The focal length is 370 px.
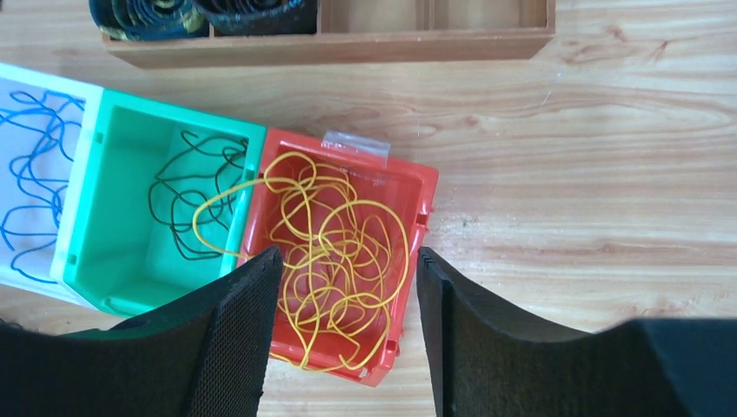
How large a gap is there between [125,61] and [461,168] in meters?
0.300

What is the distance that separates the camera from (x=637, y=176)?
315 mm

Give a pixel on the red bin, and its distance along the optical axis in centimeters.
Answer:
(417, 175), 24.9 centimeters

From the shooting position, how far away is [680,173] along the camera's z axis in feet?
1.026

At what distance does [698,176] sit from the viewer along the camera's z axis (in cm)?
31.2

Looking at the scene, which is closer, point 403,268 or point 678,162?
point 403,268

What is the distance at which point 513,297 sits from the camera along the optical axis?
0.325 m

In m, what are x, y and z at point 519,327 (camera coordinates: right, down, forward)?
(0.029, 0.023, 0.071)

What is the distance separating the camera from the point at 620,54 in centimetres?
31.2

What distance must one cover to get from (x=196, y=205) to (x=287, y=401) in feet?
0.643

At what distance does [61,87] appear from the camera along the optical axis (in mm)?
263

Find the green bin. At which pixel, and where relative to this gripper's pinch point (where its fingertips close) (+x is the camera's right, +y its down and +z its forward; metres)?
(122,175), offset (-0.179, -0.043, 0.135)

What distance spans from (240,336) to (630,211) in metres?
0.341

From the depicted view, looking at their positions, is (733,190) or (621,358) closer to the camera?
(621,358)

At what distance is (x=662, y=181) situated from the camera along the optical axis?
314mm

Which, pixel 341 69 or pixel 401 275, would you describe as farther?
pixel 341 69

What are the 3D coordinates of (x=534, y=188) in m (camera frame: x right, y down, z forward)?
(0.146, -0.015, 0.320)

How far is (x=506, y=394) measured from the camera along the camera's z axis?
0.193ft

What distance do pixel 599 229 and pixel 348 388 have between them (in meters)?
0.261
